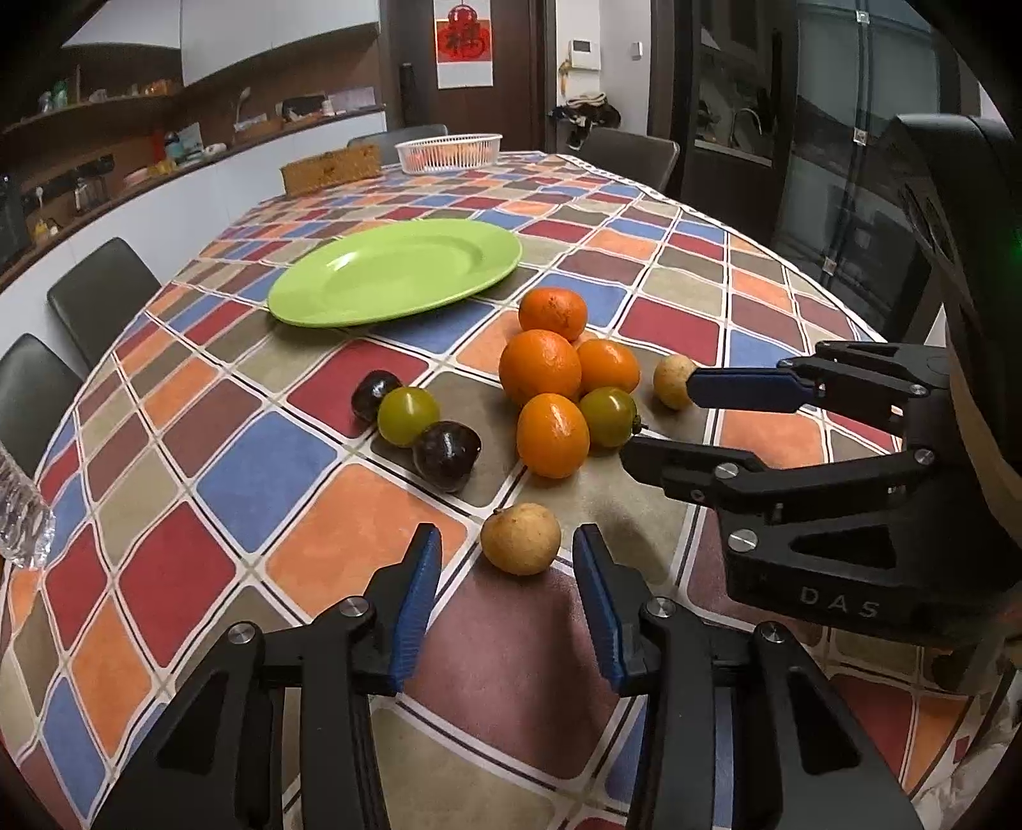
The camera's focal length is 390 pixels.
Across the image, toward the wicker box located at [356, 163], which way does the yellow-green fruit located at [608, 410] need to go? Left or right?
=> Left
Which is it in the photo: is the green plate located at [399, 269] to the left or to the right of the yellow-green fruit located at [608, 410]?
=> Left
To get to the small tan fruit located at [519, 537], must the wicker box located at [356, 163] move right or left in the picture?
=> Right
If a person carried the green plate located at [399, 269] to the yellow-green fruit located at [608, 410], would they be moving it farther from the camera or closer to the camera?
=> Closer
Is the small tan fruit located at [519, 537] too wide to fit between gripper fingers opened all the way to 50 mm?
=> No
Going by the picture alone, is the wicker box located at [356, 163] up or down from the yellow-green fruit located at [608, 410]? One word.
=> Up
